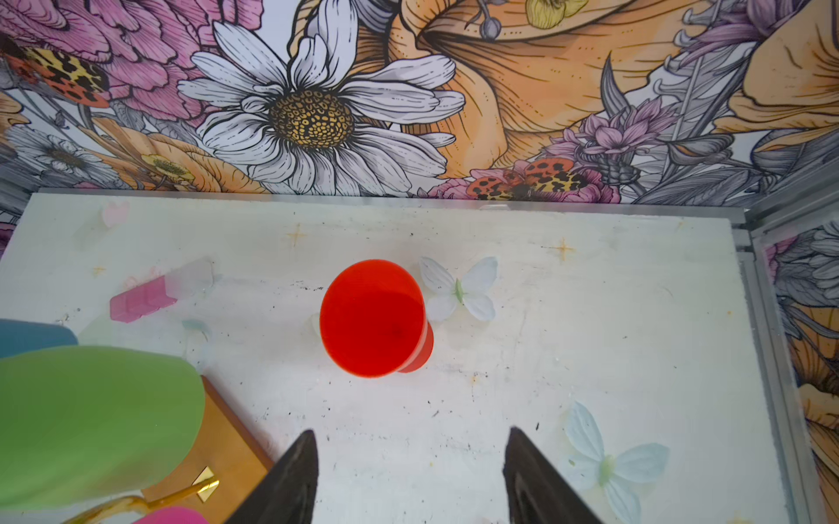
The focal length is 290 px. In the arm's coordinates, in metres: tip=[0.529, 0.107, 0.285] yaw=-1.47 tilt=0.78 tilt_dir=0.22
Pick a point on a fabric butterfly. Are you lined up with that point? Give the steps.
Fabric butterfly: at (455, 291)
Going straight down, the gripper lands at: (439, 392)
Offset right in the image: about 0.023 m
Offset up in the image: about 0.115 m
Image right, in the arm's axes = (cos(yaw), sin(yaw)) = (cos(-1.47), sin(-1.47)) = (0.101, -0.995)
Image up, in the arm's axes = (-sin(yaw), cos(yaw)) = (0.995, 0.101)
Move = offset right * image right + offset up * image up = 0.023 * (0.101, -0.995) + 0.115 * (0.995, 0.101) = (0.117, -0.011) m
Target = tip + move = (0.529, 0.107) + (0.117, -0.011) = (0.646, 0.096) m
Length of the move = sqrt(0.117^2 + (-0.011)^2) = 0.118 m
Lined up (within 0.02 m)? 0.118 >= 0.02, so no
